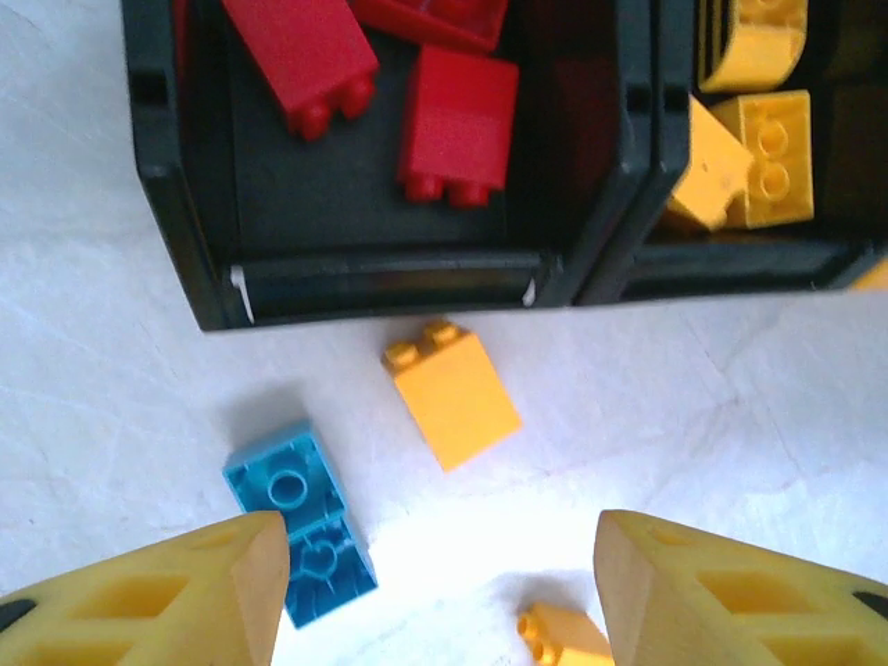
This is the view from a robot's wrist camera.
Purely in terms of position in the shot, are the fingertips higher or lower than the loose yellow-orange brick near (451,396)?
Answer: Lower.
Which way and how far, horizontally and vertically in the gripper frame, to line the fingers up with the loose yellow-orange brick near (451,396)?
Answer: 0.5 cm to the right / 2.6 cm down.
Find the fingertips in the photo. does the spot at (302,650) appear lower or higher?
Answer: Lower.
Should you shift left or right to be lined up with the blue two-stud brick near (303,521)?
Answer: Left.
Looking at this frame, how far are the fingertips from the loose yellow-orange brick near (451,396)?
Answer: 9.1 cm.
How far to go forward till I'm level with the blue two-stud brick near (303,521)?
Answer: 7.1 cm.
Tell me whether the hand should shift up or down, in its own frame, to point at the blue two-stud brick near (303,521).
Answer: Down.
